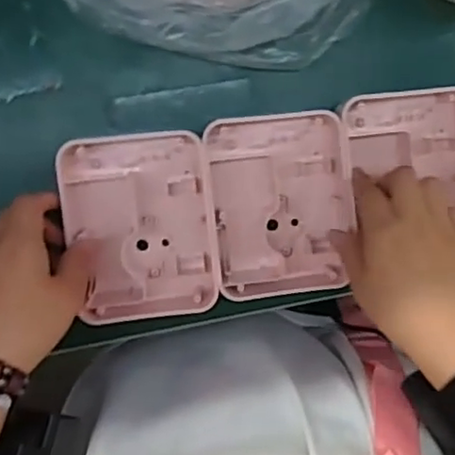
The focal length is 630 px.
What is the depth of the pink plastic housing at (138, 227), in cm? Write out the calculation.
Edge pixels: (127, 134), (150, 318)
Real span ≈ 13.3 cm
Span in the image = √((150 − 127)² + (318 − 134)²) = 185 px
Depth = focal length × real span / span in the image = 630 × 13.3 / 185 = 45.3 cm
